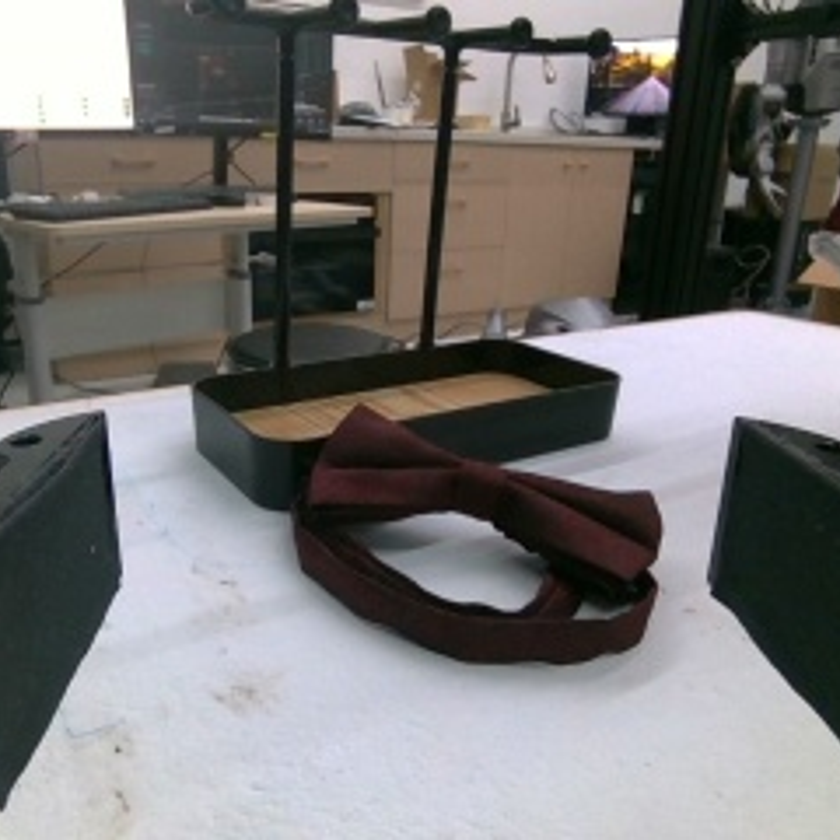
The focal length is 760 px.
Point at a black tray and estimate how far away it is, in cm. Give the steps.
Position in the image: (547, 414)
Opposite edges: (201, 449), (614, 393)
Apparent size = √((614 - 201)² + (449 - 393)²) = 417 px
Actual size ≈ 19.8 cm
Depth = focal length · actual size / apparent size = 760 · 19.8 / 417 = 36.1 cm
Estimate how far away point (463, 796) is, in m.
0.17
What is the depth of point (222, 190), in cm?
188.6
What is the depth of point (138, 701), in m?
0.20
